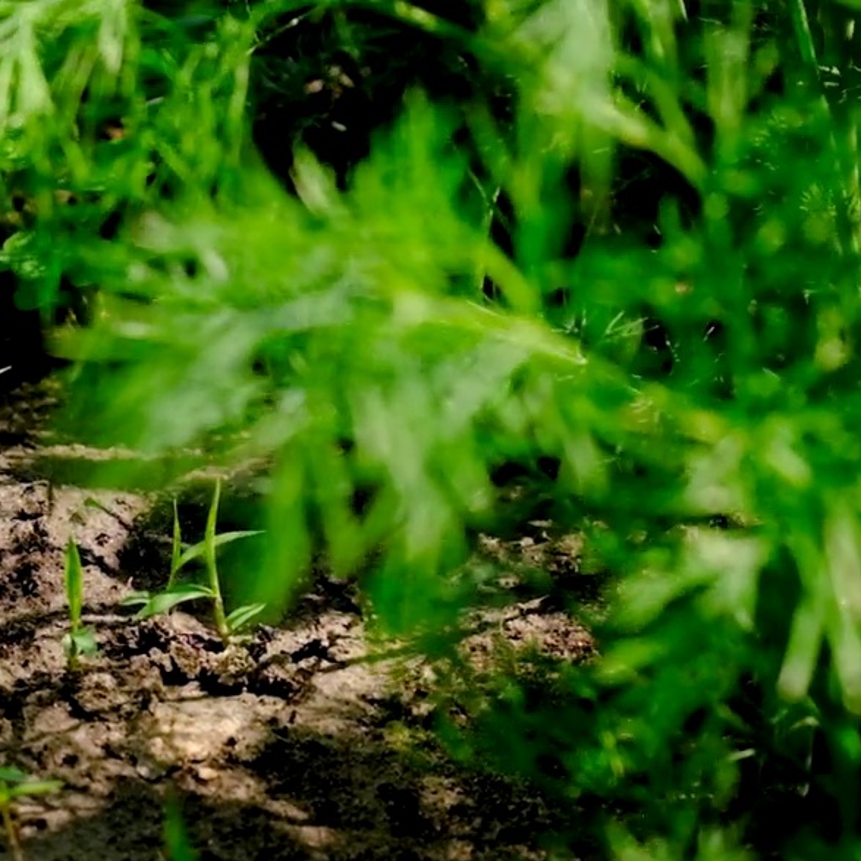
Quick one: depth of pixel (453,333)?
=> 58.2 centimeters
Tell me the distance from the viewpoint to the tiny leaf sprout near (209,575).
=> 75.1 centimeters
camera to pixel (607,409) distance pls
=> 59.2 centimeters
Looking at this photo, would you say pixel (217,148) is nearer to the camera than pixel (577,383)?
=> no
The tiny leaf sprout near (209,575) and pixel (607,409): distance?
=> 18.6 centimeters
